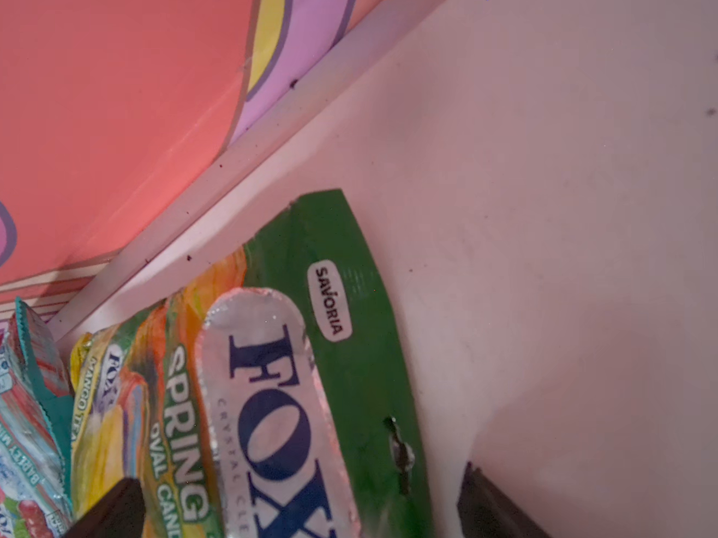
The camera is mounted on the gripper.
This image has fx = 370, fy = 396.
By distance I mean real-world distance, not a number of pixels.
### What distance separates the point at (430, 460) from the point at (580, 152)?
Around 8 centimetres, point to point.

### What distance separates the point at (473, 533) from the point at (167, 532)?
Around 8 centimetres, point to point.

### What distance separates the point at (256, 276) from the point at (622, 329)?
Around 9 centimetres, point to point.

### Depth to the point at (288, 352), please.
Approximately 10 centimetres.

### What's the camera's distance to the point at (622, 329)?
The camera is 9 centimetres from the point at (622, 329).

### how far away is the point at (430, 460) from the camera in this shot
Roughly 11 centimetres from the viewpoint.

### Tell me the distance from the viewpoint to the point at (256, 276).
Looks like 10 centimetres.

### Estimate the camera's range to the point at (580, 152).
Its depth is about 10 centimetres.

